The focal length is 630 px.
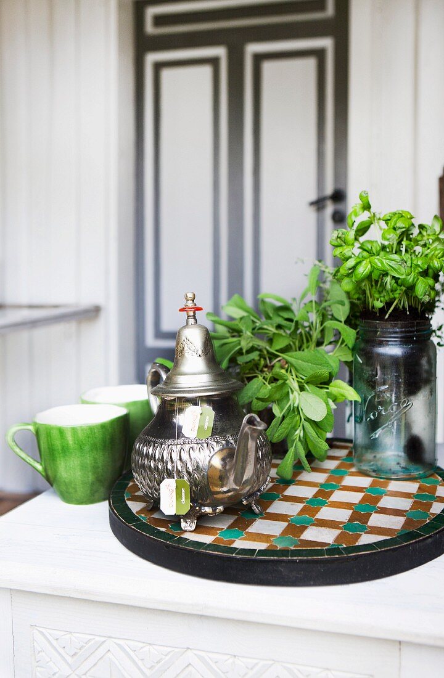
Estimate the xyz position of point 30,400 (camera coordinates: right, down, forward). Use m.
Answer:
(-0.78, 0.25, 2.57)

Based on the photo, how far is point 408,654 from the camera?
611 mm

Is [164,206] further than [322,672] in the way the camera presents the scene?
Yes

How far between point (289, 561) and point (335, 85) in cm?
219

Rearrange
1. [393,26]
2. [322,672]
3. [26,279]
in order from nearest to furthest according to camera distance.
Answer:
[322,672]
[393,26]
[26,279]

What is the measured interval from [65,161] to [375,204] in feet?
3.98

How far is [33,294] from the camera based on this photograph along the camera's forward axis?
254cm

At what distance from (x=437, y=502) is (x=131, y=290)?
78.0 inches

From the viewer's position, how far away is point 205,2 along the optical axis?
254 centimetres

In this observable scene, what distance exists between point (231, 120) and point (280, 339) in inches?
68.6

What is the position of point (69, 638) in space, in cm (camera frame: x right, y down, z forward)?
(-17, 34, 71)

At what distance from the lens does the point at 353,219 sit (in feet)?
3.07

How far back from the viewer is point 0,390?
102 inches

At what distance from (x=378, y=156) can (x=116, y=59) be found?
1079mm

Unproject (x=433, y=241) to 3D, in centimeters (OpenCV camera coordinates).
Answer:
(31, -14, 93)

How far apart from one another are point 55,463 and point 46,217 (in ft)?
5.92

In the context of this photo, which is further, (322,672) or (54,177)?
(54,177)

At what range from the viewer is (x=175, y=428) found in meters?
0.78

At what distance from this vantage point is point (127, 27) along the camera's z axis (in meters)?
2.57

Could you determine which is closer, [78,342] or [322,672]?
[322,672]

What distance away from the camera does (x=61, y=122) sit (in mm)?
2482

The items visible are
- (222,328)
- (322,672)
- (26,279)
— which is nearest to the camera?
(322,672)

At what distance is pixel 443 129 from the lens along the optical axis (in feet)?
6.53
